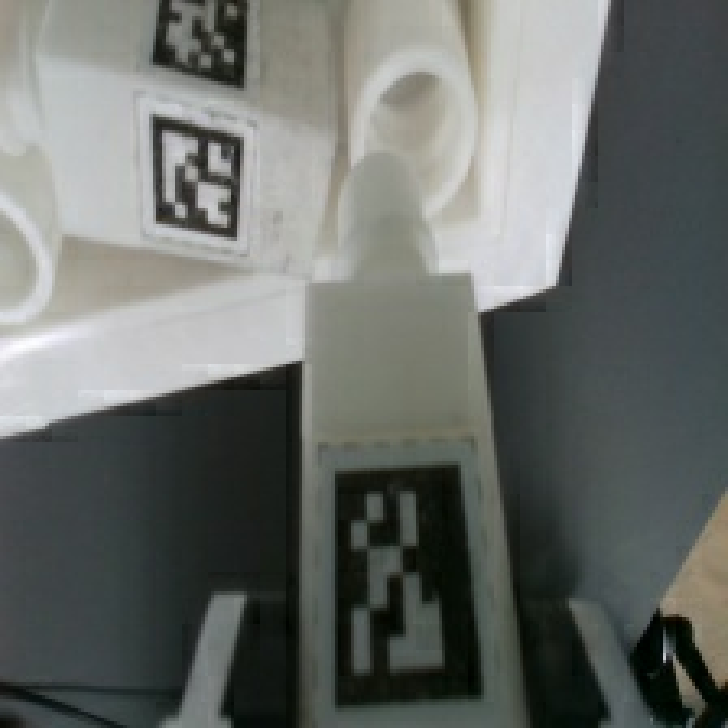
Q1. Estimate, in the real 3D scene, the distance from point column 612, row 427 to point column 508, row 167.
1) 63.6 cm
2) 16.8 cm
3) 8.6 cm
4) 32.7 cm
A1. 2

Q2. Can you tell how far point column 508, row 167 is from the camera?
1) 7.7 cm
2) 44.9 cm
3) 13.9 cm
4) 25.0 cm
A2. 3

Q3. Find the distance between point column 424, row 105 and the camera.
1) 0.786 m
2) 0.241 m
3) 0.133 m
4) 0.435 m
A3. 3

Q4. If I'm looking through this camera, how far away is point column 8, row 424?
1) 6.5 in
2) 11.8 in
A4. 1

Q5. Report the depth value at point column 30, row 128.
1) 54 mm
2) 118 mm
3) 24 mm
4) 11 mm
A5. 2

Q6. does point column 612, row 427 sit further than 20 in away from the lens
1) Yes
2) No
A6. 2

